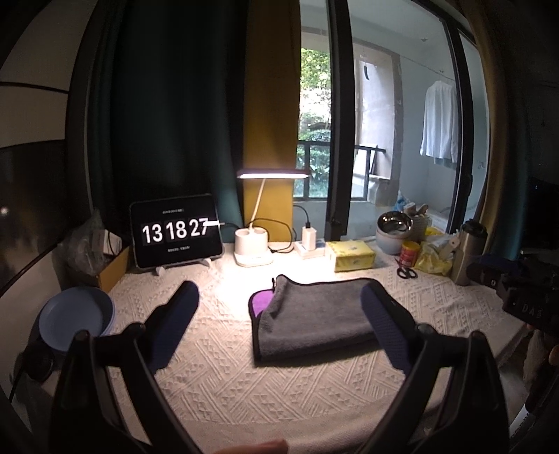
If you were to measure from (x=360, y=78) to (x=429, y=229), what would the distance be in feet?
9.290

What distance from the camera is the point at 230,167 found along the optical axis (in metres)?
0.561

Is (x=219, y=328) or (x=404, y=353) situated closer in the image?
(x=404, y=353)

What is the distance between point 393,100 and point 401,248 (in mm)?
2299

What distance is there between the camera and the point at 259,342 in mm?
306

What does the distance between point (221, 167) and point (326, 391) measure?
0.556 meters

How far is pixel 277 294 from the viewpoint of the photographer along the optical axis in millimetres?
398

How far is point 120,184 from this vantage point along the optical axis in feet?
1.678

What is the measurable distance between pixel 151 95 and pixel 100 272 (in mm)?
473

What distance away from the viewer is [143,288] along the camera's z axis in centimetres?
42.1

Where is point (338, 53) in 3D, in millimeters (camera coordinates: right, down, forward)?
(224, -635, 576)

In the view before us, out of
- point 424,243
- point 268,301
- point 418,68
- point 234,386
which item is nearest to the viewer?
point 234,386

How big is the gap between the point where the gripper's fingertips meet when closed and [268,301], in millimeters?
321

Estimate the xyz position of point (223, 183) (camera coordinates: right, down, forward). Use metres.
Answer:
(-0.153, -0.118, 0.577)

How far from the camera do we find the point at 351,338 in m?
0.306

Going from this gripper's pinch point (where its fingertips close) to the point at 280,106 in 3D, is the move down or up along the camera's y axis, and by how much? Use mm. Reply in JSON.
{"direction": "up", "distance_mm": 338}

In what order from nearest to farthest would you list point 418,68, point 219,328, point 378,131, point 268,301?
point 219,328 → point 268,301 → point 418,68 → point 378,131

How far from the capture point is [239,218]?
63.5cm

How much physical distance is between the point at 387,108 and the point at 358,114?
0.652m

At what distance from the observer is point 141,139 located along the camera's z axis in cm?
48.1

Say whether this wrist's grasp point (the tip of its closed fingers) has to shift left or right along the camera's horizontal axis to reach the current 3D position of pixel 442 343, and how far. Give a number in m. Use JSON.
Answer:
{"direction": "right", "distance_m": 0.064}

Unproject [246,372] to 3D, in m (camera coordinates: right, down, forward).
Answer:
(-0.048, 0.220, 0.265)

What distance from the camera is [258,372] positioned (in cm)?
26.6

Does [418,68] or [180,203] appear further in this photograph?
[418,68]

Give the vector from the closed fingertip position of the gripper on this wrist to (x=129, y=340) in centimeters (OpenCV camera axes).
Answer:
(-5.8, 1.0, -7.1)

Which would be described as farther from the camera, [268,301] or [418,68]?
[418,68]

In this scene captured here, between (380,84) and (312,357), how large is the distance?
2986 mm
